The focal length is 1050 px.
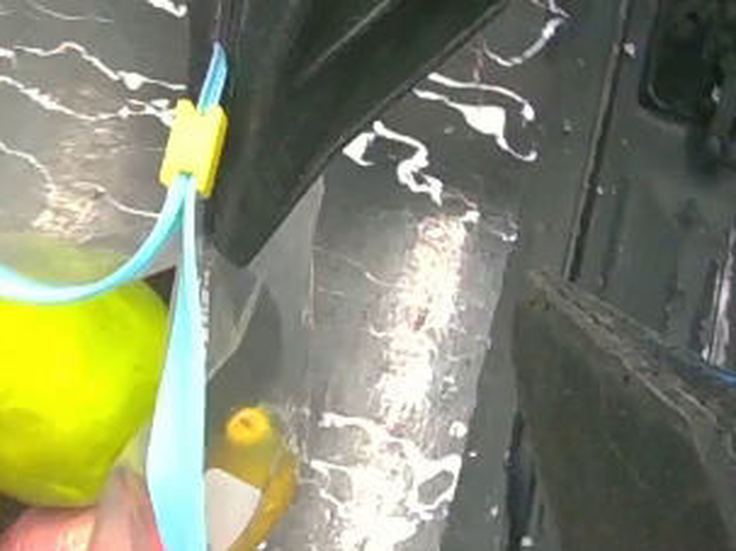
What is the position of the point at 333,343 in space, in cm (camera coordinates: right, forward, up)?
(-1.5, 43.4, -2.7)

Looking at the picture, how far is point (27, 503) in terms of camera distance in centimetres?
30.7

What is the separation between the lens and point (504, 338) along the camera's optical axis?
451 millimetres

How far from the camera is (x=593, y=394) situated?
119mm

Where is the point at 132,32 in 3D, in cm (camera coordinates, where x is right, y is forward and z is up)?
(-10.3, 44.3, 10.6)

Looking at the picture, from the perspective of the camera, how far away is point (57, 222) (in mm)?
418

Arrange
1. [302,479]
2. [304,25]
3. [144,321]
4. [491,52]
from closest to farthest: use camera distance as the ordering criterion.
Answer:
1. [304,25]
2. [144,321]
3. [302,479]
4. [491,52]

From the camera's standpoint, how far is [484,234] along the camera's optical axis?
459 millimetres

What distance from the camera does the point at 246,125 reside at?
0.180 metres

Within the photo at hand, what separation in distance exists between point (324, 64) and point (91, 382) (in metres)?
0.134

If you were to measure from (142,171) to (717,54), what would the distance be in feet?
0.875

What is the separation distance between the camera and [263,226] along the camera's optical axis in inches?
7.83

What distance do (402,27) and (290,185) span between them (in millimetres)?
37

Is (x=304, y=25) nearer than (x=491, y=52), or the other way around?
(x=304, y=25)

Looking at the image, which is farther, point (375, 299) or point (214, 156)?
point (375, 299)

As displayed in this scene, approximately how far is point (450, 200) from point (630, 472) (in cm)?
35.4

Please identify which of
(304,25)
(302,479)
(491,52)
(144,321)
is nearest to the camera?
(304,25)

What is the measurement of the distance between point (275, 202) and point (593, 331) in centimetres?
8.9

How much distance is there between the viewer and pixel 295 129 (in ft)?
0.621

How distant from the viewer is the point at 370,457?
1.395ft

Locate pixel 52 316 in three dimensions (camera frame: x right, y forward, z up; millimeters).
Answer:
(-87, 285, -11)

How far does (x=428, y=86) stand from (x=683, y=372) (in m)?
0.373
